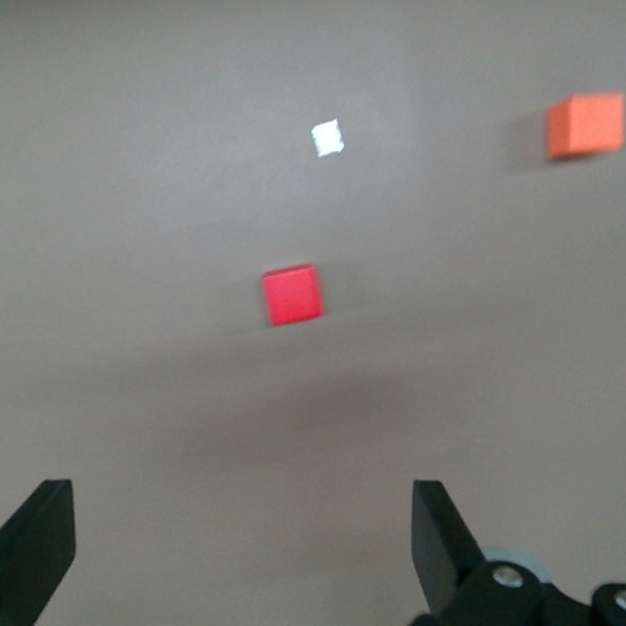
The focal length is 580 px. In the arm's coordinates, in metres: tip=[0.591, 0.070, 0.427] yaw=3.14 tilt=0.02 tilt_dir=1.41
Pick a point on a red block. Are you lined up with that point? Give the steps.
Red block: at (291, 292)
Where the gripper would land: (272, 296)
Error right in the image ≈ 0.018 m
Error up in the image ≈ 0.004 m
Image right, in the arm's axes = (cos(yaw), sin(yaw)) = (cos(3.14), sin(3.14)) = (-1.000, 0.002)
Image up, in the arm's axes = (-sin(yaw), cos(yaw)) = (-0.002, -1.000)
Move = error right · image right + error up · image up = 0.018 · (-1.000, 0.002) + 0.004 · (-0.002, -1.000) = (-0.018, -0.004) m
Goal = tip + move = (0.591, 0.070) + (-0.018, -0.004) = (0.573, 0.066) m
Length of the move = √((-0.018)² + (-0.004)²) = 0.018 m
Lined up (within 0.02 m)? 0.018 < 0.02, so yes
